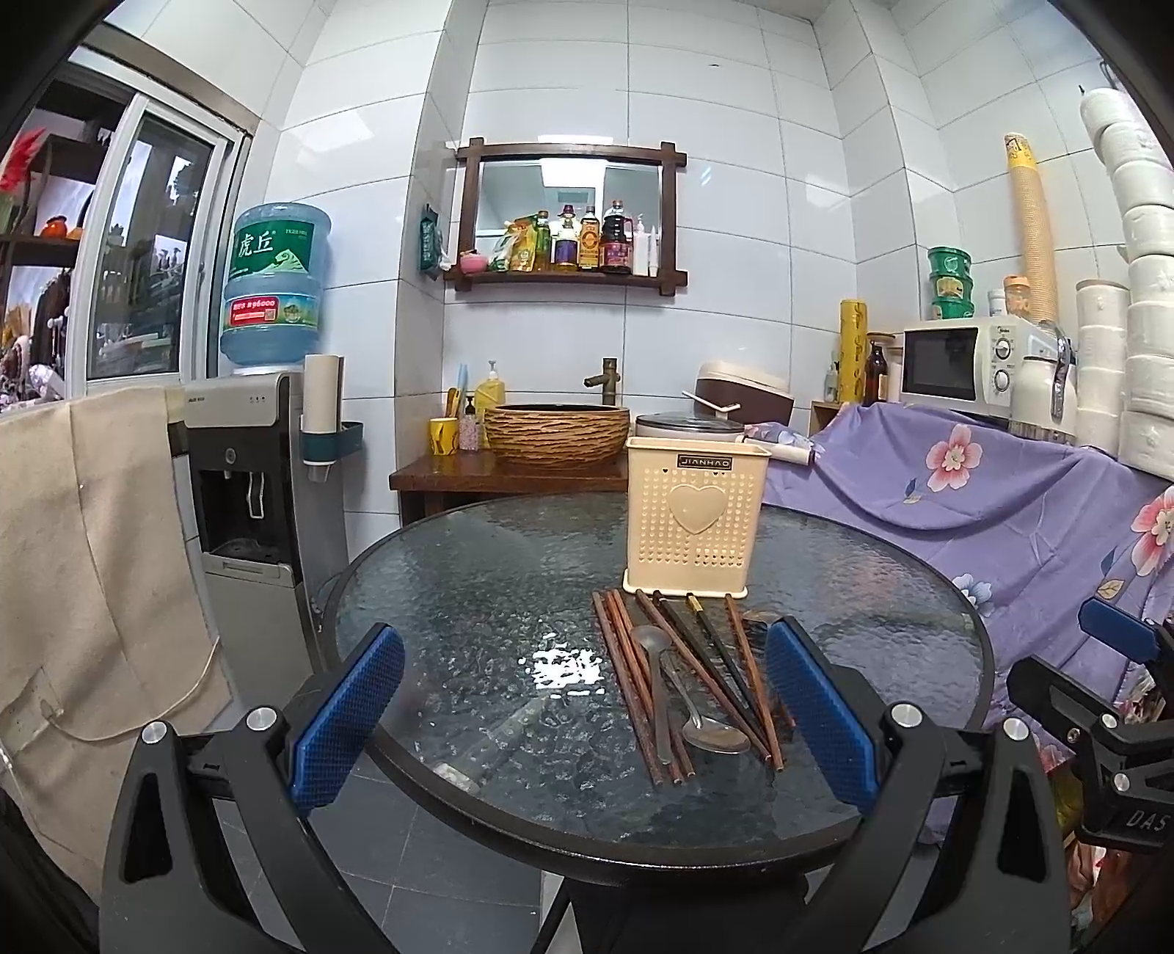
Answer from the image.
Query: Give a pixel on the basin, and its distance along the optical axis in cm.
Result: x=558, y=434, 103.1 cm
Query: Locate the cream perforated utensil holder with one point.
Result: x=694, y=518
